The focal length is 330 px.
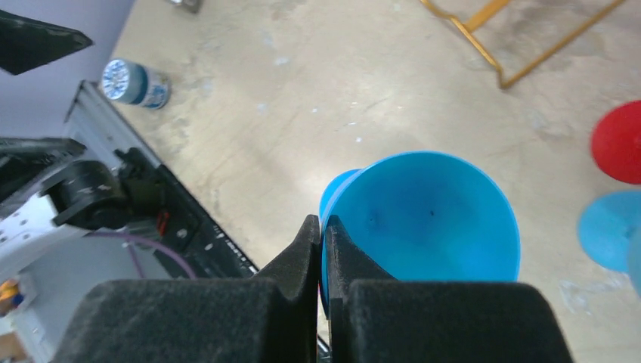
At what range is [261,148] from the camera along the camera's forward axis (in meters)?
0.46

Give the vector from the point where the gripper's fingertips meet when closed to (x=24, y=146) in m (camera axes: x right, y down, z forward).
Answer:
(-0.180, -0.039, 0.045)

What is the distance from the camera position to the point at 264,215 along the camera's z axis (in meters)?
0.46

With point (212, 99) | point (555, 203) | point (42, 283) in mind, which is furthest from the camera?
point (42, 283)

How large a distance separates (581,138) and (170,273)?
579 millimetres

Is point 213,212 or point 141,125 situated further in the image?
point 141,125

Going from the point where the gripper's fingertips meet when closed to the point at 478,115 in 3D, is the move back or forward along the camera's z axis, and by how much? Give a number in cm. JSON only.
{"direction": "forward", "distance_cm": 19.2}

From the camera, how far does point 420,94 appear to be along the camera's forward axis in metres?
0.37

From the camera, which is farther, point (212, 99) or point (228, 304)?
point (212, 99)

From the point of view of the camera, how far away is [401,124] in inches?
14.80

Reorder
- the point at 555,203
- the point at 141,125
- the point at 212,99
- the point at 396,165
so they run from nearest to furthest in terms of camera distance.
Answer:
the point at 396,165, the point at 555,203, the point at 212,99, the point at 141,125

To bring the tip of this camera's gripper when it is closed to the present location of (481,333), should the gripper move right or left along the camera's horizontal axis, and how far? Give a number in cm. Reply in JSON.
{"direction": "right", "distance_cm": 1.6}

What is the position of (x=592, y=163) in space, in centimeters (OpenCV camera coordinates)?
(24.8, -2.2, 30.2)

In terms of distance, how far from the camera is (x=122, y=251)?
58.5 cm

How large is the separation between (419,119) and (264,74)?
8.83 inches

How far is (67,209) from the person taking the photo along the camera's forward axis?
0.40 meters

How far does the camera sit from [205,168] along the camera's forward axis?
0.51 metres

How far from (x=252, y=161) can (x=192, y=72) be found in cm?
18.2

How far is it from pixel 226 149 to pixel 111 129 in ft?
0.89

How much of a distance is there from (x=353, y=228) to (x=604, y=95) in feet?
0.98

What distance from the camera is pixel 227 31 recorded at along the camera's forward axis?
0.48m

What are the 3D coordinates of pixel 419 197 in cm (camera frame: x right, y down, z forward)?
(4.2, 0.5, 14.9)

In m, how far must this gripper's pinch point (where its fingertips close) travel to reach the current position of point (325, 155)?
0.27

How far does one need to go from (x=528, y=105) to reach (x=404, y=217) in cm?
25.0

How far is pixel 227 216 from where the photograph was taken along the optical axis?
0.49 meters

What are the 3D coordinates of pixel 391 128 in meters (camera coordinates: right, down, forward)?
(0.075, -0.068, 0.381)

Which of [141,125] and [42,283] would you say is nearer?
[141,125]
